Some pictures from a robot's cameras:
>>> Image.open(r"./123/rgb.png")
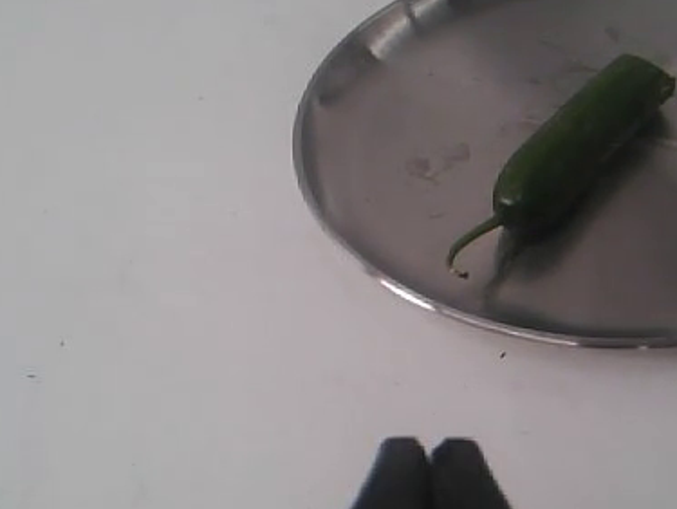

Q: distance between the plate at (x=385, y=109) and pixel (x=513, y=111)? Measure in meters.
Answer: It's about 0.058 meters.
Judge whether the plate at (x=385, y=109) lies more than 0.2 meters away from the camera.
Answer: yes
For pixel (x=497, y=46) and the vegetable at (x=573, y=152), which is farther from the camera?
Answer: Pixel (x=497, y=46) is the more distant one.
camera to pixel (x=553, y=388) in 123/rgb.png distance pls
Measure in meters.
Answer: About 0.281 meters.
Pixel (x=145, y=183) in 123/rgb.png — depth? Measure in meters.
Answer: About 0.404 meters.
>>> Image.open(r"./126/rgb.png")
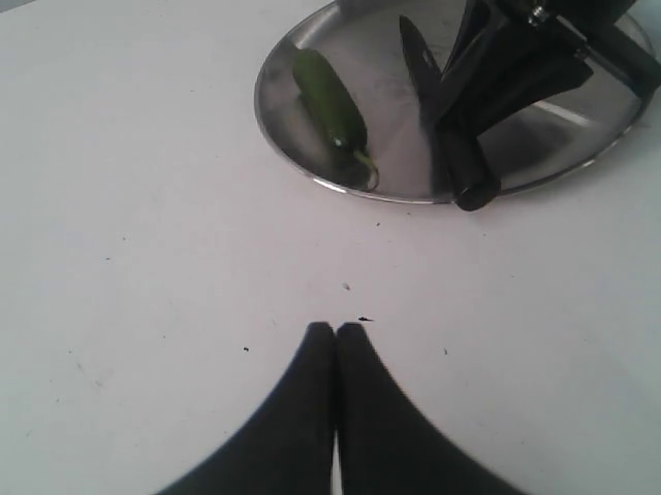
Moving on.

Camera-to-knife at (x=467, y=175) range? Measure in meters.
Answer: It's about 0.266 meters away.
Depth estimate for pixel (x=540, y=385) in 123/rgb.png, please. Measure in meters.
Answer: Around 0.282 meters.
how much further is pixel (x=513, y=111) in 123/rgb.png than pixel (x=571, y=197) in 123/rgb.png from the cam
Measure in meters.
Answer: About 0.061 meters.
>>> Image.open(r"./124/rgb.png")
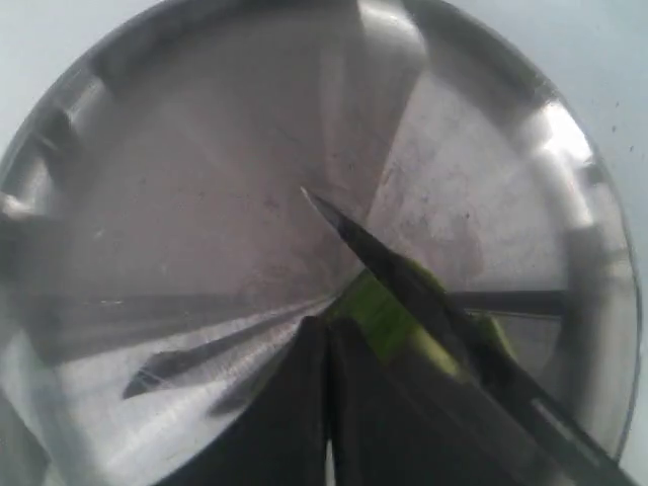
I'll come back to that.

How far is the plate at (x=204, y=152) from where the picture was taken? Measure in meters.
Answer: 0.198 meters or so.
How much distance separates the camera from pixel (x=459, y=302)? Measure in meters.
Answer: 0.209 meters or so.
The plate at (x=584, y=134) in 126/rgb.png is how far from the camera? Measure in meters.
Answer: 0.303 meters from the camera.
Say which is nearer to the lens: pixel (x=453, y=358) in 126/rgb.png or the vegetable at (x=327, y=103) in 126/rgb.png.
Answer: Pixel (x=453, y=358) in 126/rgb.png is nearer the lens.
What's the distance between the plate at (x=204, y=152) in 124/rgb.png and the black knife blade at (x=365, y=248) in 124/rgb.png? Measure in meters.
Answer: The distance is about 0.075 meters.
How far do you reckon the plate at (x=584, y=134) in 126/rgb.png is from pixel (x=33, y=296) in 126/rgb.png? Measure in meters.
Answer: It's about 0.337 meters.
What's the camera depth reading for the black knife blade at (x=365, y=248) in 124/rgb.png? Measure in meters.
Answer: Somewhere near 0.204 meters.
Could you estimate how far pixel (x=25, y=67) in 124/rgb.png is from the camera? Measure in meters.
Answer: Its depth is about 0.190 meters.
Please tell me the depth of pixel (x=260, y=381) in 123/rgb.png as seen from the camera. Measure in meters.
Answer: It's 0.304 meters away.
